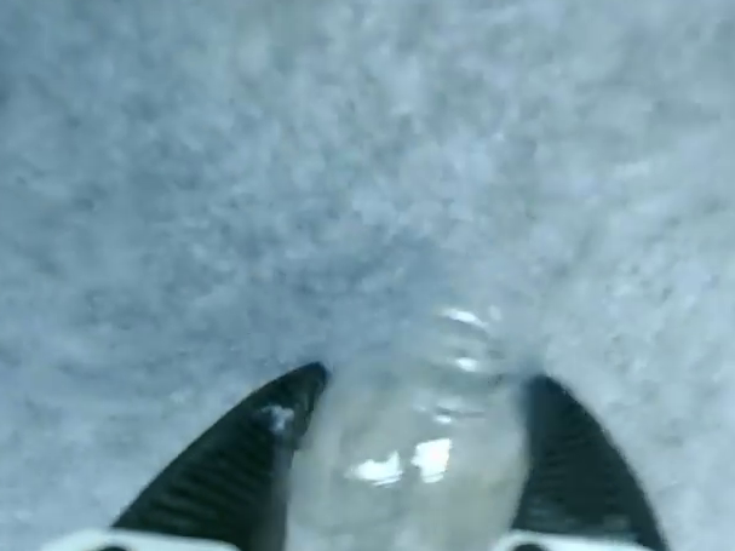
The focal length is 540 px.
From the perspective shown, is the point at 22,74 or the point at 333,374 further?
the point at 333,374

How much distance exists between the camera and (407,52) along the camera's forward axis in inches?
3.27

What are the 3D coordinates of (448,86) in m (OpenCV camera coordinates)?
(0.013, -0.029, 0.085)

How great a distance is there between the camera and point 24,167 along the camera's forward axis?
0.10 meters

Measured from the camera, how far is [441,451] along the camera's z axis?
116mm

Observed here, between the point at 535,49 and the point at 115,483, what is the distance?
0.13 m

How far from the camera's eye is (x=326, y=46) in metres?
0.08

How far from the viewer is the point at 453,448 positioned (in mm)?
115

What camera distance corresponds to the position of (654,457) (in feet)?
0.39

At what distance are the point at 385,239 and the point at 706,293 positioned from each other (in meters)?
0.06

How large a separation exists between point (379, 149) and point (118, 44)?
4.3 centimetres

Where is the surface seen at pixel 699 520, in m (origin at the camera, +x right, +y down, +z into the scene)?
(0.079, 0.058, 0.127)

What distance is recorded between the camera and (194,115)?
89mm

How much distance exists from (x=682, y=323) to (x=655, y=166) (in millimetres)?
33

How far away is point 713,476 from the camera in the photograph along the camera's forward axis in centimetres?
12.2

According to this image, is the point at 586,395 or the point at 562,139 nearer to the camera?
the point at 562,139

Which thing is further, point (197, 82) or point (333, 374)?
point (333, 374)

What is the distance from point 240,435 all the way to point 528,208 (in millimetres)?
64

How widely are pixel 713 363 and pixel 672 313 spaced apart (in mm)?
16

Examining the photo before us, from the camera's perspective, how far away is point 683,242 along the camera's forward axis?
9.6cm

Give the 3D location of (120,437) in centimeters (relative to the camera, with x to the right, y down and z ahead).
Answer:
(-5.5, 3.7, 12.5)
